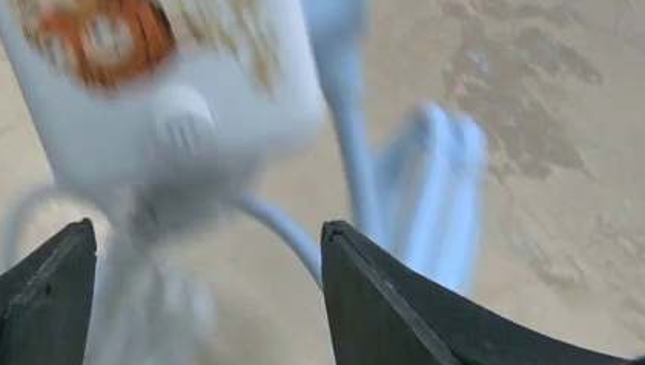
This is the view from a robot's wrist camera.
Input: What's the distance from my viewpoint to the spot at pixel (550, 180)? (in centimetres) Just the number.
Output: 40.2
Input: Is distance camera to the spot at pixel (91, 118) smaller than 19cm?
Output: Yes.
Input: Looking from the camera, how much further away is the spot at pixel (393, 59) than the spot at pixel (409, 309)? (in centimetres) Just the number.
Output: 32.2
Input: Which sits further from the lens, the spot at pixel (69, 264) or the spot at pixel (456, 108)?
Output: spot at pixel (456, 108)
